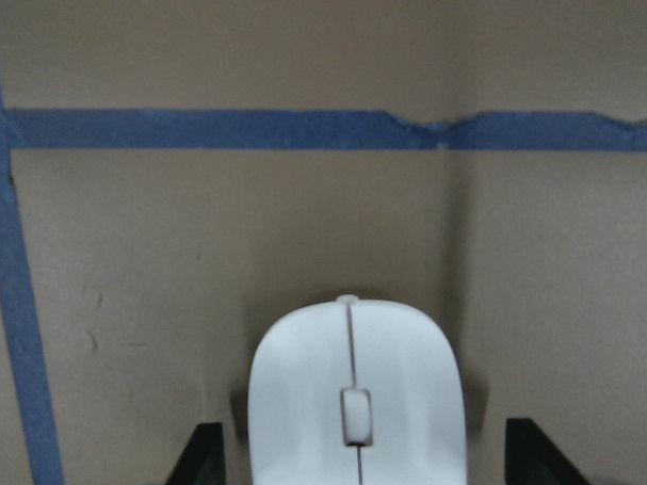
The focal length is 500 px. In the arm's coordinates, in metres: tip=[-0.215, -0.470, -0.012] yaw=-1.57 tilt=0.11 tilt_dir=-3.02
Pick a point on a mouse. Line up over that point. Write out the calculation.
Mouse: at (357, 415)
Going straight down, the gripper lands at: (361, 434)
Gap right in the image ≈ -0.003 m
Gap up in the image ≈ 0.024 m
Image right, in the arm's axes = (cos(yaw), sin(yaw)) = (cos(-1.57), sin(-1.57)) = (0.001, -1.000)
Image up, in the arm's axes = (-sin(yaw), cos(yaw)) = (1.000, 0.001)
Move = gap right * image right + gap up * image up = -0.003 * (0.001, -1.000) + 0.024 * (1.000, 0.001) = (0.024, 0.003) m
Target = tip + move = (-0.215, -0.470) + (0.024, 0.003) = (-0.191, -0.467) m
Distance to move = sqrt(0.024^2 + 0.003^2) = 0.024 m
Lined up before moving (within 0.02 m)? 0.024 >= 0.02, so no
